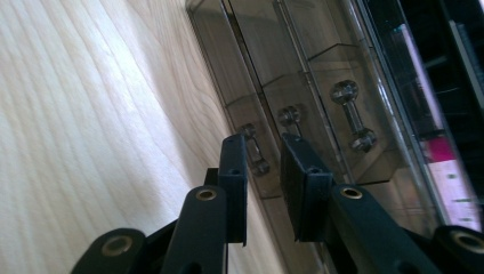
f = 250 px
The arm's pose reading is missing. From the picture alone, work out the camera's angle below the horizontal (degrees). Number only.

45

